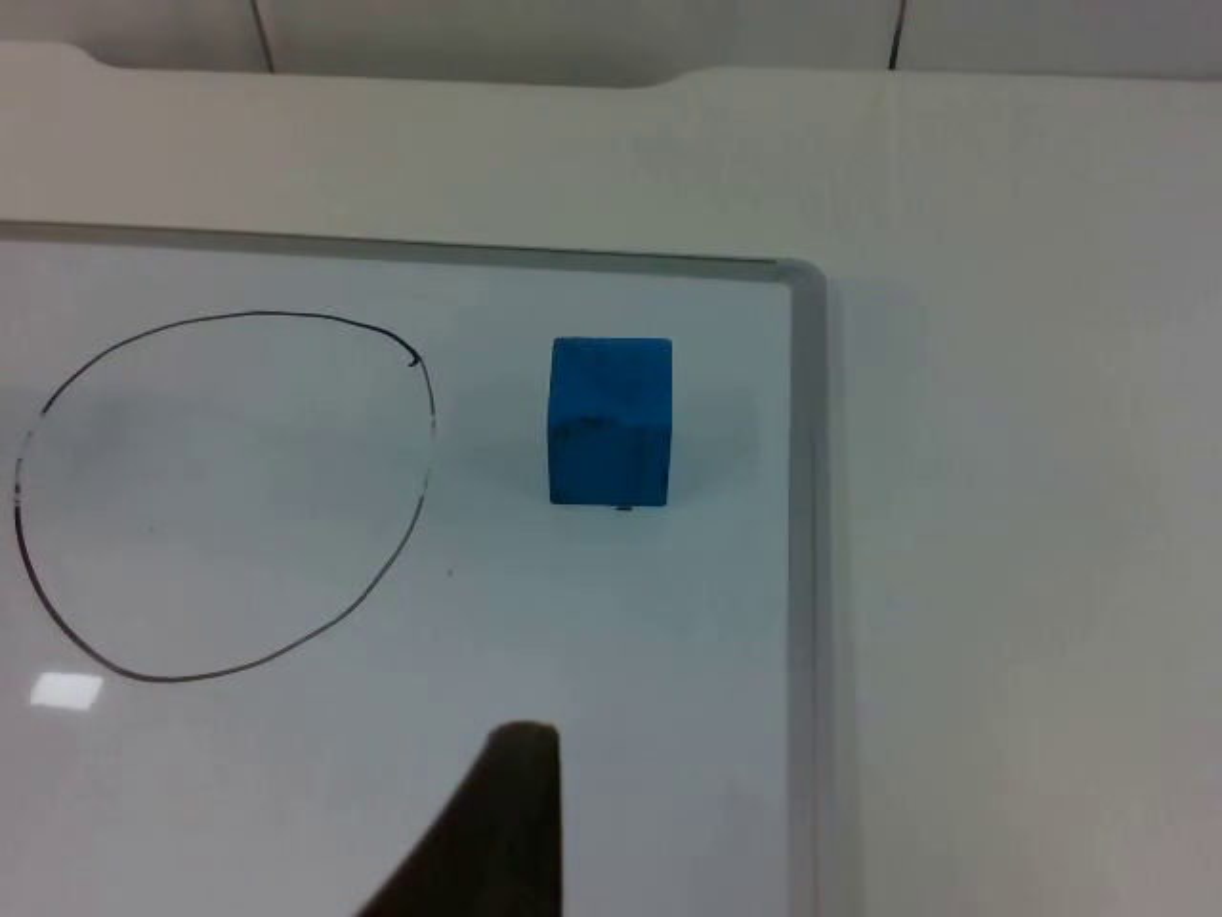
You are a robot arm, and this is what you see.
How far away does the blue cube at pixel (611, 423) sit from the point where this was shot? 17.8 inches.
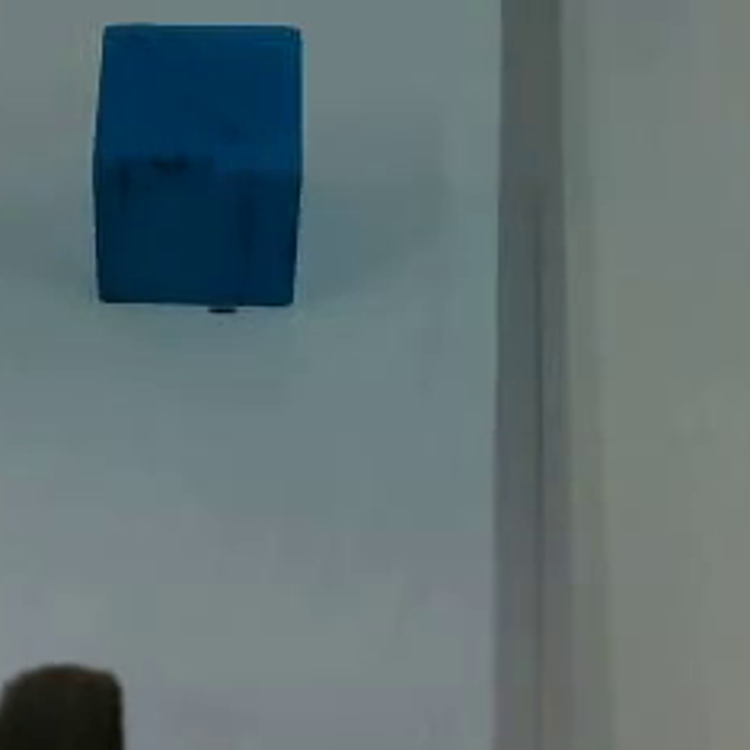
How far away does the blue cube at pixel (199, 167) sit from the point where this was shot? 17.8 inches.
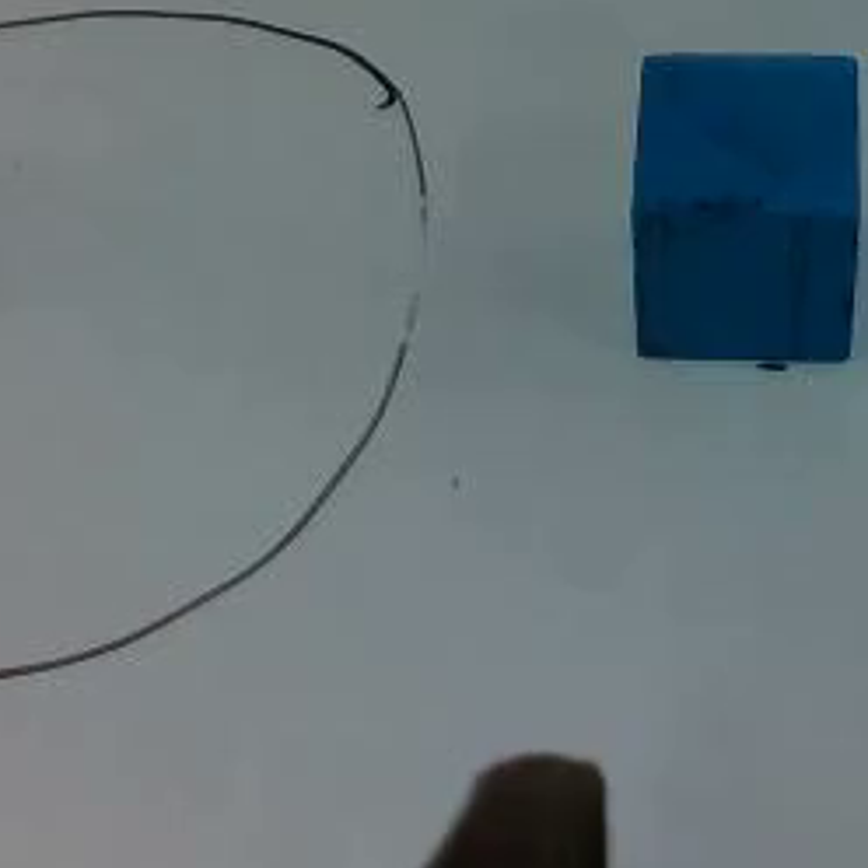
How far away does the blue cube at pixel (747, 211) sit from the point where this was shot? 17.9 inches.
